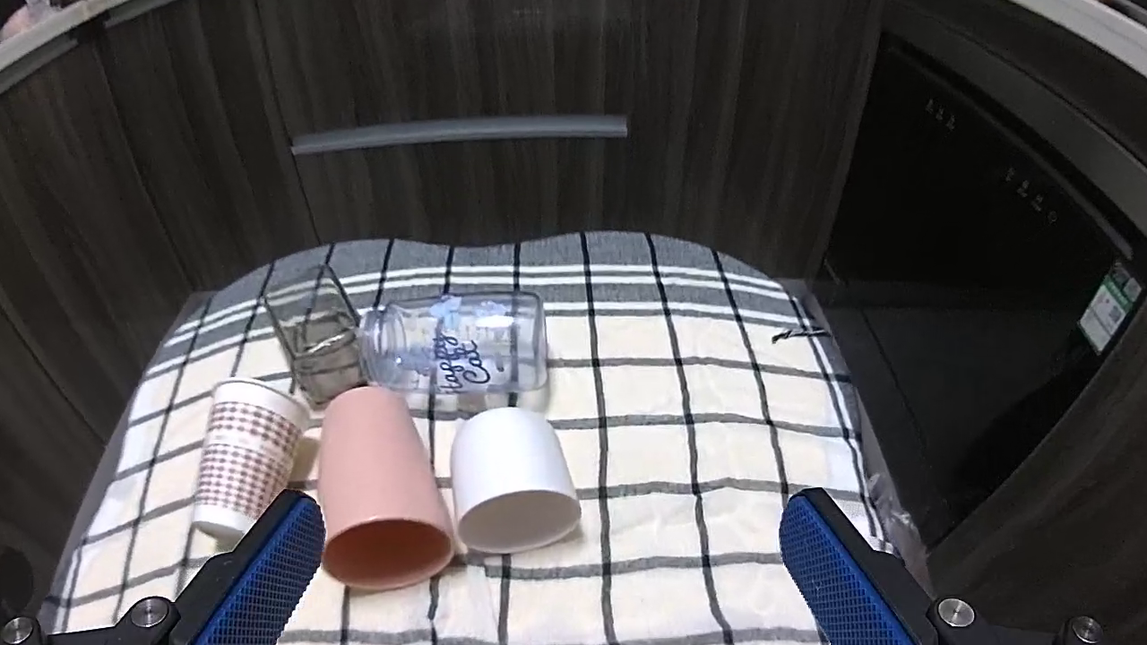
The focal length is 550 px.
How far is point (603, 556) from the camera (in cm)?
30.0
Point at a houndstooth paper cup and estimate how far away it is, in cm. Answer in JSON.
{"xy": [245, 450], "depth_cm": 28.6}
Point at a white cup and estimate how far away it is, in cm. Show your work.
Location: (513, 477)
Endpoints: (452, 490), (568, 470)
Apparent size = sqrt((568 - 452)**2 + (490 - 470)**2) = 118 px
Physical size ~ 6.2 cm
Distance from the camera = focal length * physical size / apparent size = 550 * 6.2 / 118 = 28.9 cm
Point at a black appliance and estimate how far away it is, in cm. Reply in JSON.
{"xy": [991, 258], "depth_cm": 49.3}
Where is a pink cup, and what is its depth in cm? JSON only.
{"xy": [376, 490], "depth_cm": 25.7}
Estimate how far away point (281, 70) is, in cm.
75.6
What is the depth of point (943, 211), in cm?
58.5
